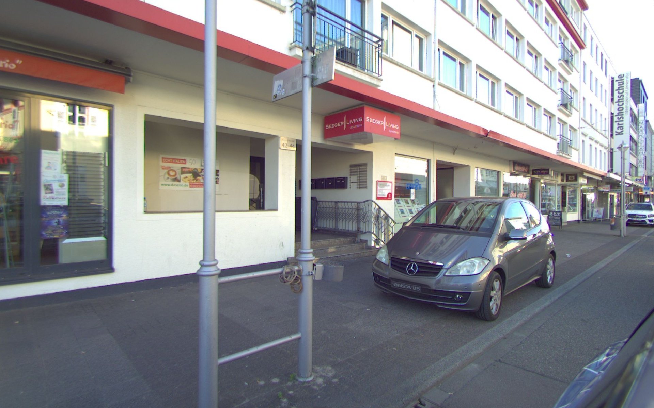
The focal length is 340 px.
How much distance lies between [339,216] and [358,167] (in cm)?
149

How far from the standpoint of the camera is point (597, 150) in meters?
29.1

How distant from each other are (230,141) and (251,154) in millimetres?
2233

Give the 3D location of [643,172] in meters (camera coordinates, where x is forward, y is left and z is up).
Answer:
(51.77, -49.18, 4.06)

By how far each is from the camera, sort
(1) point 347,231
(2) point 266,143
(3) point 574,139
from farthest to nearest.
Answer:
1. (3) point 574,139
2. (1) point 347,231
3. (2) point 266,143

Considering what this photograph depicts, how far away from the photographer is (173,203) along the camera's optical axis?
7.51 m

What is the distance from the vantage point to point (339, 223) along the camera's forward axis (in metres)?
9.94

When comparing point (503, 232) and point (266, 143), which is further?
point (266, 143)

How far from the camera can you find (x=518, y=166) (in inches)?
630

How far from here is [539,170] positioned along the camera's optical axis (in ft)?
57.7

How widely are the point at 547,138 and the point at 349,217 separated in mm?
16208

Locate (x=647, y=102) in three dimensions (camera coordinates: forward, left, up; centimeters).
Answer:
(5151, -4947, 1441)

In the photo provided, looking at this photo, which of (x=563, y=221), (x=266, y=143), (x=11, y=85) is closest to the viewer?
(x=11, y=85)

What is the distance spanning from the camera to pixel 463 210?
6.35 metres

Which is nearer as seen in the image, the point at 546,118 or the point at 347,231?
the point at 347,231

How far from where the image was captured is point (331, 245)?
8.27 metres

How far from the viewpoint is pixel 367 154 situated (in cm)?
917

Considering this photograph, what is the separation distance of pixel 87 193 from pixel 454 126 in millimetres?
8299

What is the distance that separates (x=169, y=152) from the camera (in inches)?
294

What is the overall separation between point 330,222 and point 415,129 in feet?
11.7

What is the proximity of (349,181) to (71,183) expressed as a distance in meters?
6.54

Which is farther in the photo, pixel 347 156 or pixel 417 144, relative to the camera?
pixel 417 144

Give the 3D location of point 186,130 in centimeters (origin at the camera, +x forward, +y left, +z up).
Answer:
(770, 310, 152)
